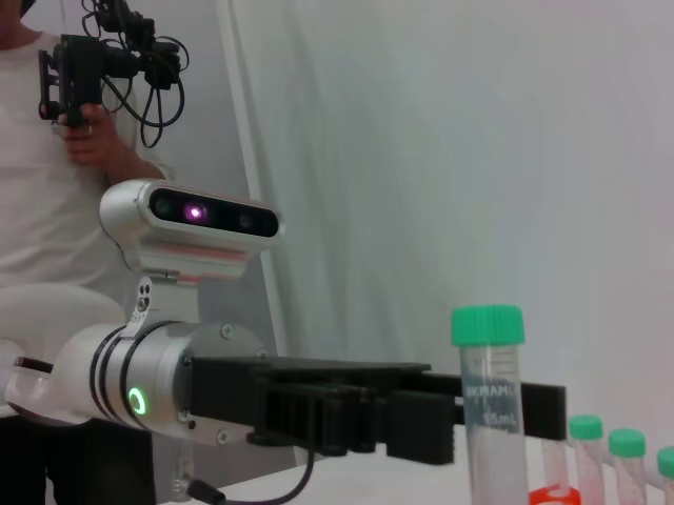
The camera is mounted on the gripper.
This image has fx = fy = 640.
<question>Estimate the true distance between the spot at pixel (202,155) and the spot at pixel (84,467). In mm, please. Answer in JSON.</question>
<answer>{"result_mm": 991}</answer>
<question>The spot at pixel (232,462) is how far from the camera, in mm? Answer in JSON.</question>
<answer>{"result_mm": 1912}</answer>
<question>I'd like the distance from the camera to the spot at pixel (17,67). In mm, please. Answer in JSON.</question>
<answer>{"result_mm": 967}</answer>
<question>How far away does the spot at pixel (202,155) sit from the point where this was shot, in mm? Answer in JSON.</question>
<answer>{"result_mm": 1833}</answer>
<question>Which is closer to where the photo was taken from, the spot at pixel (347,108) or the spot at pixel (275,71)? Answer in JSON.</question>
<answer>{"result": "spot at pixel (347,108)"}</answer>
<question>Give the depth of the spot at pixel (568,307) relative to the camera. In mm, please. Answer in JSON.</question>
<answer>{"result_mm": 688}</answer>
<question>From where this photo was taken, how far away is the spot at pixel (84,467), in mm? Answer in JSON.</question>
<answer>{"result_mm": 1079}</answer>
